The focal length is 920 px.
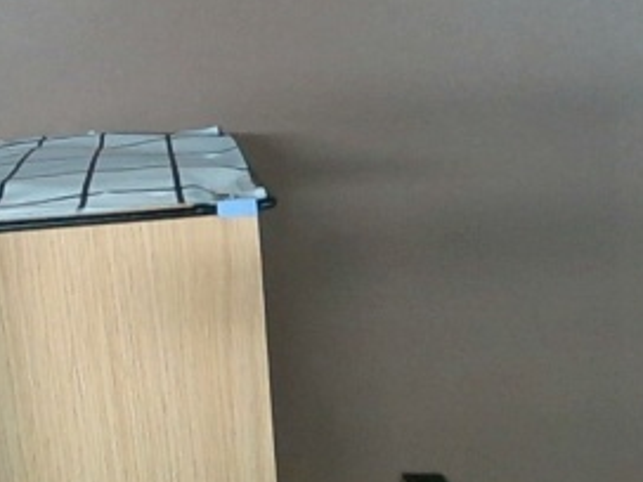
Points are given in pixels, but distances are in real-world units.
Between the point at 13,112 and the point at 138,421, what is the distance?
0.23 metres

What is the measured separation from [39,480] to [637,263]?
392mm

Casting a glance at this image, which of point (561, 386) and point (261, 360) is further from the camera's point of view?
point (561, 386)

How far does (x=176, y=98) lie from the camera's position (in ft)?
1.76

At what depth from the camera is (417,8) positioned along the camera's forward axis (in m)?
0.55

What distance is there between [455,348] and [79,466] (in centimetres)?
27.8

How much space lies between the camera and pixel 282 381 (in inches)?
23.11

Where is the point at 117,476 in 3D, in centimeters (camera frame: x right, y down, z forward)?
(-9.0, 10.3, 39.8)

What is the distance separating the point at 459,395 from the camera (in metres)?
0.61

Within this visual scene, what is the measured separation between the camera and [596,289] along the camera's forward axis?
23.81 inches

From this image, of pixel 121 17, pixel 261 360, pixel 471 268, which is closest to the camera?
pixel 261 360

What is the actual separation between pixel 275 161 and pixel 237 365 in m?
0.19

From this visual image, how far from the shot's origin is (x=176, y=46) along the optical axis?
0.53 meters

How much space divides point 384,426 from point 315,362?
0.203 ft

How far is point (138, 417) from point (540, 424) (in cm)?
31.4

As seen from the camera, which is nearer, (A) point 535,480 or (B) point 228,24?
(B) point 228,24

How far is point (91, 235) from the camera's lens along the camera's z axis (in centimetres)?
37.0

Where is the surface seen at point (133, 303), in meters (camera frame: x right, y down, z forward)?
(-0.078, 0.026, 0.376)

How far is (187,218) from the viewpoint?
0.38 metres

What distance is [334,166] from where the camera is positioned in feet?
1.83

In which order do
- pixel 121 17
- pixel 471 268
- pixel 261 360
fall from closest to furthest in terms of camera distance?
pixel 261 360
pixel 121 17
pixel 471 268

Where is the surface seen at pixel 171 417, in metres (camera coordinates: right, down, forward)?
(-0.065, 0.076, 0.396)

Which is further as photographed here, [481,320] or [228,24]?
[481,320]
